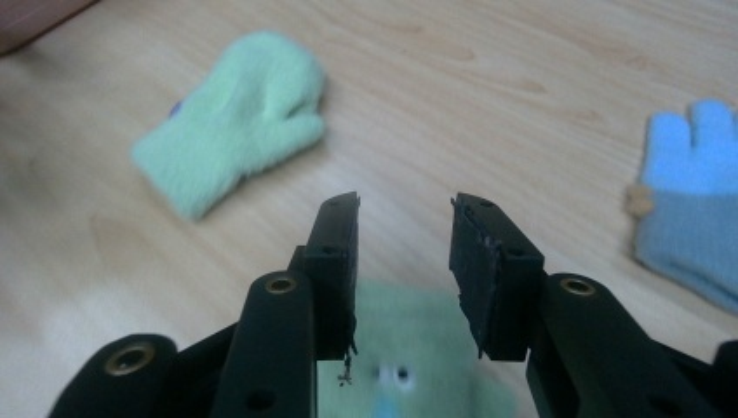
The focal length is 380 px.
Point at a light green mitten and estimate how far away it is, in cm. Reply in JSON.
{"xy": [248, 121], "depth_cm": 20.1}
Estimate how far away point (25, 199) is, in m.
0.202
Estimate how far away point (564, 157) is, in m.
0.211
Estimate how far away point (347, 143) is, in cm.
21.7
